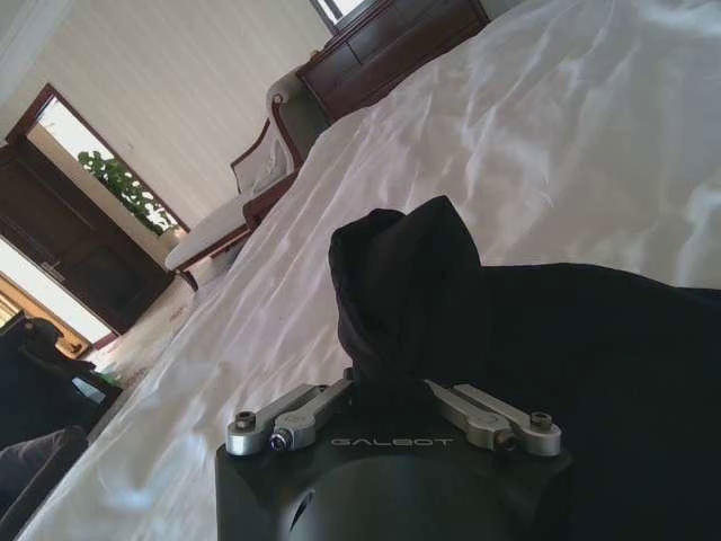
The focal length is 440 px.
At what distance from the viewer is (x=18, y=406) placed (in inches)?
102.39

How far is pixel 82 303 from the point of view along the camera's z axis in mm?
4153

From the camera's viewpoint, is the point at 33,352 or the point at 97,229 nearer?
the point at 33,352

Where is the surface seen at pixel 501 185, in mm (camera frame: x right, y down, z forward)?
(157, -96, 472)

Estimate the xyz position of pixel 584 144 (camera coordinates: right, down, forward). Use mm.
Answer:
(223, -127, 427)

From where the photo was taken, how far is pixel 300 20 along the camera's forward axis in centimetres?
310.6

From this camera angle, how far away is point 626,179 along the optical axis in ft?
1.204

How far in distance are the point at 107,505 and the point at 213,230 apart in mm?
3183

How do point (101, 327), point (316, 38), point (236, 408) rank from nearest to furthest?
1. point (236, 408)
2. point (316, 38)
3. point (101, 327)

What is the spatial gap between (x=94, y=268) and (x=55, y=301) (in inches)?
17.63

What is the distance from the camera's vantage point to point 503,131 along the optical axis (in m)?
0.563

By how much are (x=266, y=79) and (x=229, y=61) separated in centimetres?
31.1

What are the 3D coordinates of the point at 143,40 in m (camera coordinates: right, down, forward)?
(-1.641, -1.823, 3.395)

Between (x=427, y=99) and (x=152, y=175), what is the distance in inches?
149.34

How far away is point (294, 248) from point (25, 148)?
4.796 m

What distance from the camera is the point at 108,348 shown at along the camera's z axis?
4.342m

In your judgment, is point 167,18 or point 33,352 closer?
point 33,352

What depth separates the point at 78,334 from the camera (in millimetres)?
4438

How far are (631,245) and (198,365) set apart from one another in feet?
1.743

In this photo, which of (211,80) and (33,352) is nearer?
(33,352)

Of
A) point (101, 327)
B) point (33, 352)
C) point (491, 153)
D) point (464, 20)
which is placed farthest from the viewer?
point (101, 327)

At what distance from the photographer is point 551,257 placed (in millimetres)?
356

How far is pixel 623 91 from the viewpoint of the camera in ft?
1.512
